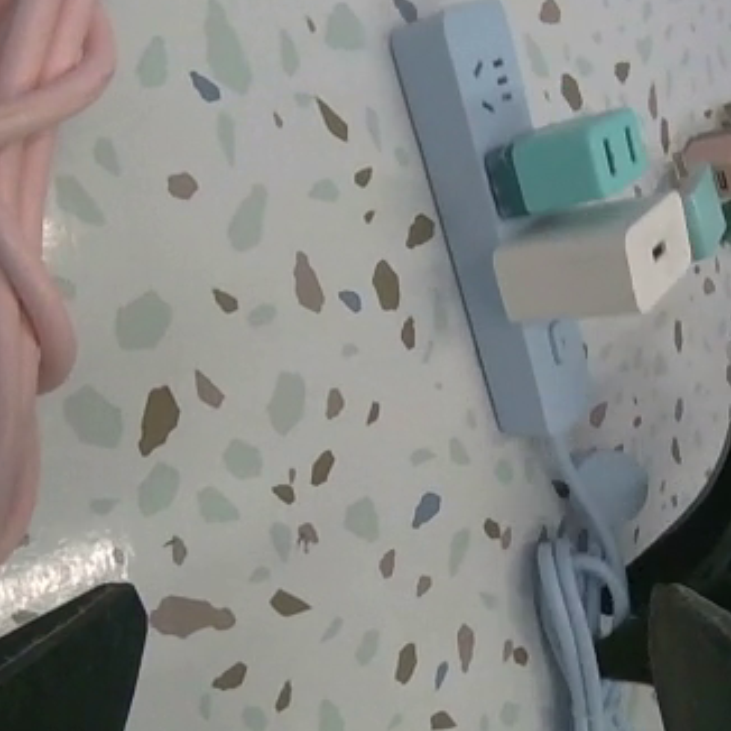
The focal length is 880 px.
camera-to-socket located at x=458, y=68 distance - 12.4 in
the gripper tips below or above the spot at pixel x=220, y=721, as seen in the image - Above
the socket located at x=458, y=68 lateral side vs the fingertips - Right
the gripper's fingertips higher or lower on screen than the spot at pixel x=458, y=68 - Lower
